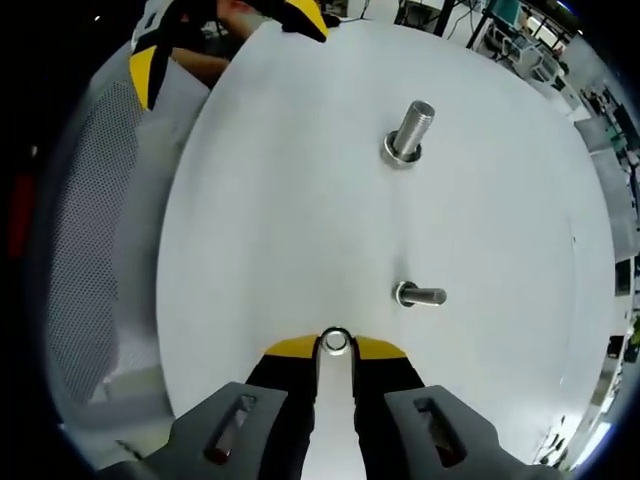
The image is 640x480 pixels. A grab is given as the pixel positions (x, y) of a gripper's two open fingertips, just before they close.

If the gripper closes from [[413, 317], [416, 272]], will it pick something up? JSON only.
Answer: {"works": true}

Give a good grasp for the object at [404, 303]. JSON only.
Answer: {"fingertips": [[412, 337], [418, 252]]}

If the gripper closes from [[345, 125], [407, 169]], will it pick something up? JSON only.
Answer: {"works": false, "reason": "misses"}

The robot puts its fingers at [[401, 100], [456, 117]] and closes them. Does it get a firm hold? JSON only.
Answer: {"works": false, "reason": "misses"}

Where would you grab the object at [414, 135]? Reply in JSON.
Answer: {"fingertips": [[386, 123], [432, 148]]}

